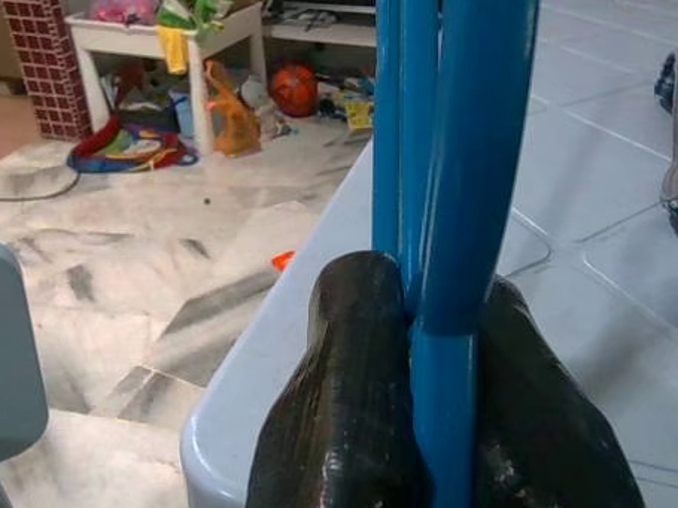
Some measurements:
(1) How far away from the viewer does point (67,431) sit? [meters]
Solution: 1.091
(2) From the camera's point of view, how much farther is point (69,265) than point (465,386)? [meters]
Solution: 1.452
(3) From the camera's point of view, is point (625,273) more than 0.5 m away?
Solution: no
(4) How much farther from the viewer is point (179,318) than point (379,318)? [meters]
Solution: 1.273
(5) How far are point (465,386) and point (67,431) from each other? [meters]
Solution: 1.175
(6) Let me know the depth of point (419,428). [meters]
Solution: 0.062
